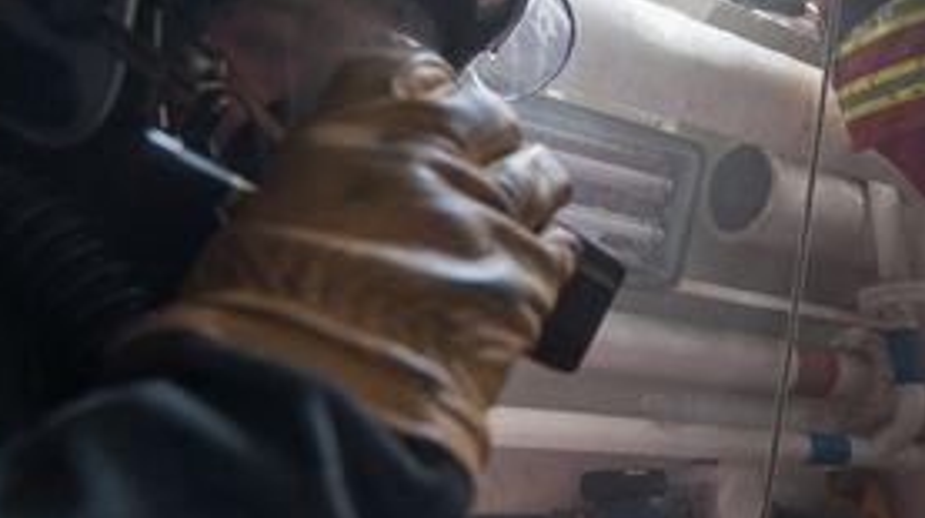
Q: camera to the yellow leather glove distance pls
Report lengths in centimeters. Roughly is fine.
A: 56cm.
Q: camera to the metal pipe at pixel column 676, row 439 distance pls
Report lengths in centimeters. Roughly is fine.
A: 175cm.
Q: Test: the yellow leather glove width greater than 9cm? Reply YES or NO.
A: YES.
